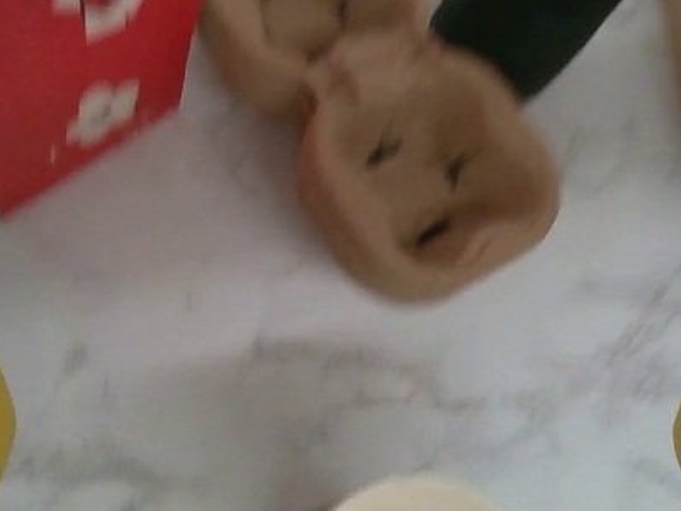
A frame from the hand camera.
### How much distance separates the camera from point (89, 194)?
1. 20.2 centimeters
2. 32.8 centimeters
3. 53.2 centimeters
2

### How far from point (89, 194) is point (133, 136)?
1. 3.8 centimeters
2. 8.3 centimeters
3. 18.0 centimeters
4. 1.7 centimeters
1

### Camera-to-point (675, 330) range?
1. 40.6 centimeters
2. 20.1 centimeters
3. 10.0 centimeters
1

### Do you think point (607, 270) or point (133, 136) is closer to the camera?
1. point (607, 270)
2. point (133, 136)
2

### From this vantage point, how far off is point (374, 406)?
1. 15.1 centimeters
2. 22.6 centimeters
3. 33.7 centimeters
3

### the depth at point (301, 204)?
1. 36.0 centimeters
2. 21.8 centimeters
1

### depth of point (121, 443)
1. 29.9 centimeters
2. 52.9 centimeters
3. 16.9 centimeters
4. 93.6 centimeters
1

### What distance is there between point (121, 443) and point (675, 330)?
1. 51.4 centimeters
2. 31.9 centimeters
2

